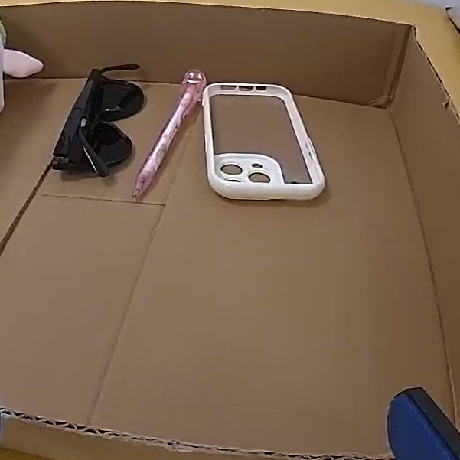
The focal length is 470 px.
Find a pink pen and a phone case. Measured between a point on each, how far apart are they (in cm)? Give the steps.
Pink pen: pixel (193, 82), depth ≈ 37.3 cm
Phone case: pixel (257, 144), depth ≈ 33.1 cm
Offset across the image ≈ 7.8 cm
Depth offset = 37.3 − 33.1 = 4.2 cm
Distance = √(offset across the image² + depth offset²) = √(7.8² + 4.2²) = 8.9 cm
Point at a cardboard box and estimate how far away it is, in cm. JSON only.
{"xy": [184, 334], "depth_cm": 22.6}
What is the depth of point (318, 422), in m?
0.193
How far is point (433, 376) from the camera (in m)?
0.206
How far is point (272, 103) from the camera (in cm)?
37.1
